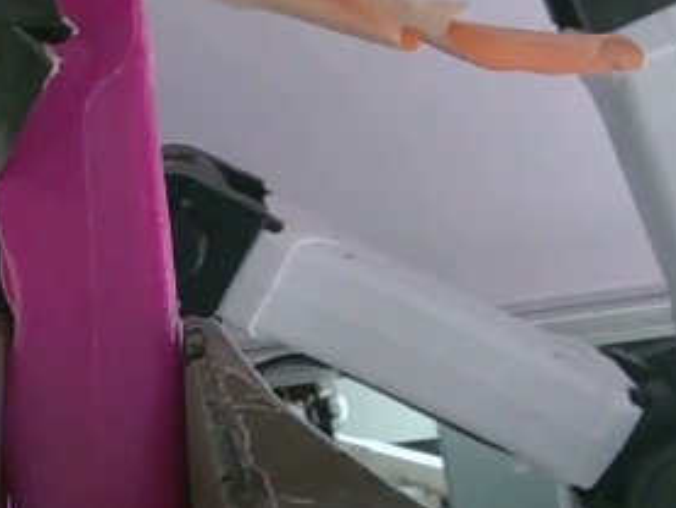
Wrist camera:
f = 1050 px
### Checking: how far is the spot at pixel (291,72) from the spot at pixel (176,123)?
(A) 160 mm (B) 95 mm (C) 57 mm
(B) 95 mm

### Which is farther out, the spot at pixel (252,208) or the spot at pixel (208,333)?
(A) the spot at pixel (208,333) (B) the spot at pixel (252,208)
(B) the spot at pixel (252,208)

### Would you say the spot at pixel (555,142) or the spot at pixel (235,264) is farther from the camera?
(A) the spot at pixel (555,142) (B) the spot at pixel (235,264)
(A) the spot at pixel (555,142)

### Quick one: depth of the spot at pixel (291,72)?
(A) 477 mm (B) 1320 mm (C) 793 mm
(C) 793 mm

